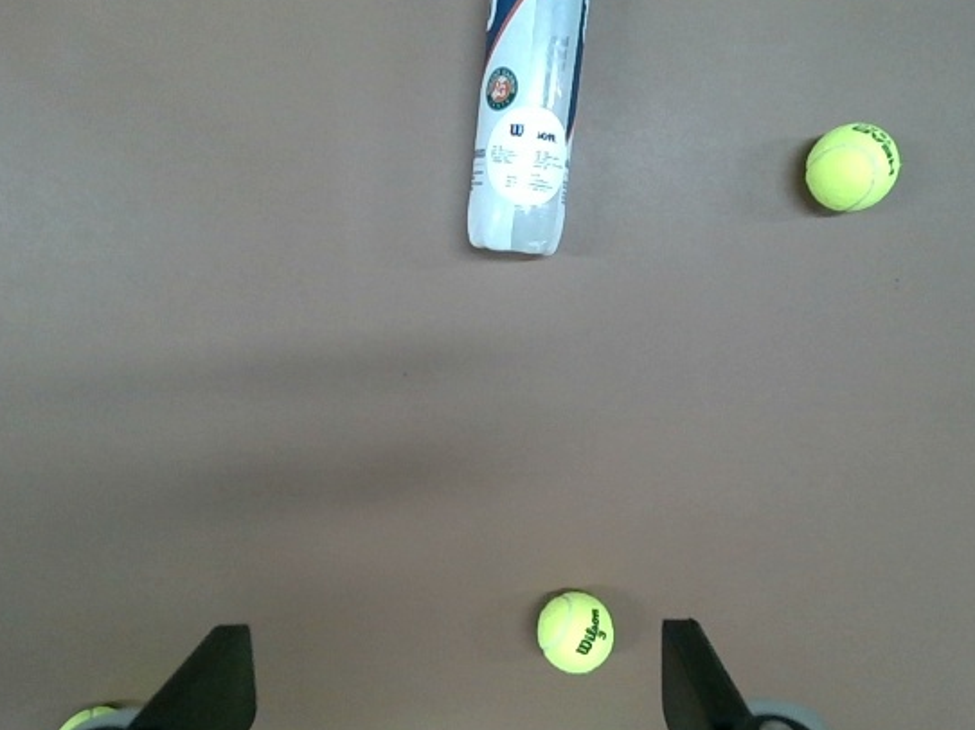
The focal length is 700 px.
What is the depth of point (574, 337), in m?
0.600
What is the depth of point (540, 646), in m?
0.609
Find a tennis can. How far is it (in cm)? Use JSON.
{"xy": [531, 105], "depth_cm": 49.9}
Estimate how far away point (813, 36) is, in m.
0.551
